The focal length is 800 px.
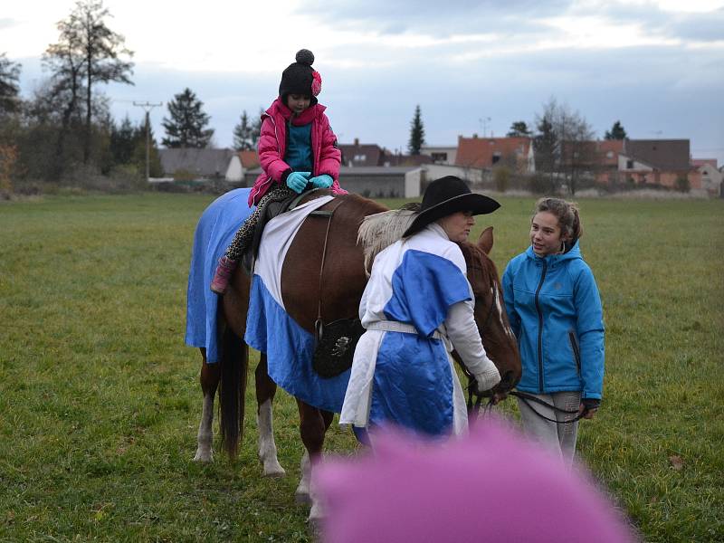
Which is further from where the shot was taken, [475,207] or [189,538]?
[189,538]

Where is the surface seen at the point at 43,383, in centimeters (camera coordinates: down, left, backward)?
(100, 284, -714)

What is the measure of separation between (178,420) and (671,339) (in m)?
5.72

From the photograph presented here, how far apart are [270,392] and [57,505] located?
59.1 inches

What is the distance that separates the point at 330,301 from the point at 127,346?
5.25 metres

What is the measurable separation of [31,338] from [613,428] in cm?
636

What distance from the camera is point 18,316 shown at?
1026 cm

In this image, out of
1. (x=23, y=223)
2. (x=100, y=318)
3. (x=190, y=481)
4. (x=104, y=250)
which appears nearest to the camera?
(x=190, y=481)

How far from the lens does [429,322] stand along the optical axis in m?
3.13

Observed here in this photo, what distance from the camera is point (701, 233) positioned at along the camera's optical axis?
78.3 ft

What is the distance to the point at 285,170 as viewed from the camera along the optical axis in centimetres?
469

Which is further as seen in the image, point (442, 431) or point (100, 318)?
point (100, 318)

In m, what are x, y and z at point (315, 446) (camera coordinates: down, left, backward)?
(0.97, 0.26, -4.44)

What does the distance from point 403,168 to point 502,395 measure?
6758cm

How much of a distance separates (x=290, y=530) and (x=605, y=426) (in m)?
2.76

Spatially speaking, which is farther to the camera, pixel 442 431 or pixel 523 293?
pixel 523 293

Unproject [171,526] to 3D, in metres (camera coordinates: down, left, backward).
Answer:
(1.38, 1.04, -4.34)

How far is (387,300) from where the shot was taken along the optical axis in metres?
3.19

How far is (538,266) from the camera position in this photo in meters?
4.13

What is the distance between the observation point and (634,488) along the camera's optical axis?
4.75m

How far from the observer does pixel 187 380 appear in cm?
744

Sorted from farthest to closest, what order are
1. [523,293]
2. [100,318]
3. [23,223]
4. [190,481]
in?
[23,223] > [100,318] > [190,481] > [523,293]

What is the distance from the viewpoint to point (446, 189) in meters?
3.38
